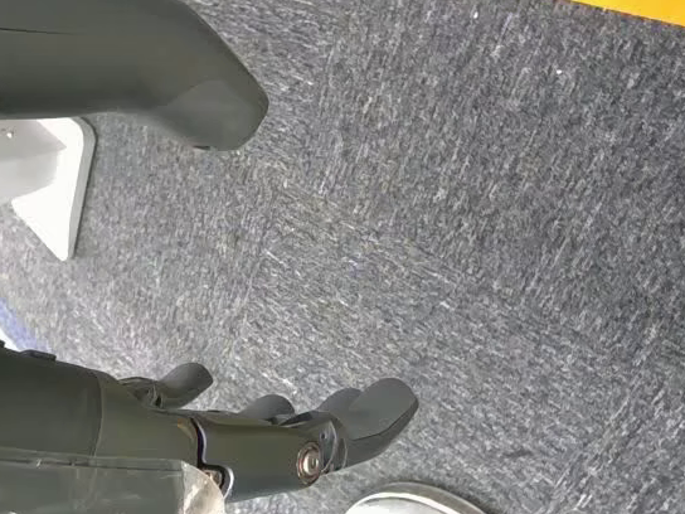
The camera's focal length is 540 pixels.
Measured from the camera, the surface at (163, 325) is 39.5 inches away.
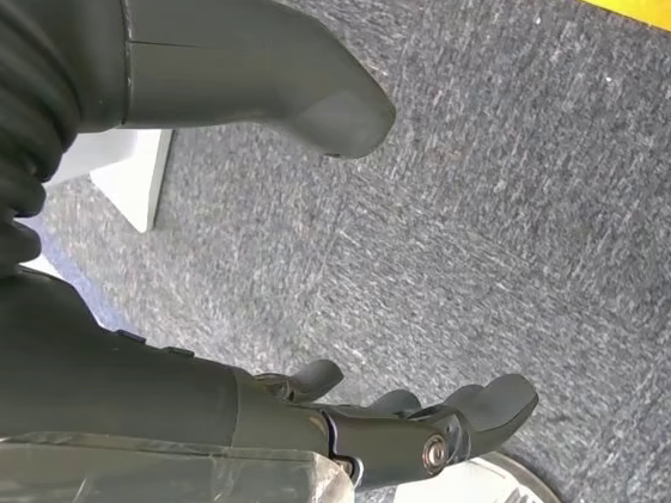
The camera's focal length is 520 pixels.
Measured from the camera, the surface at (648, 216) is 21.5 inches away.
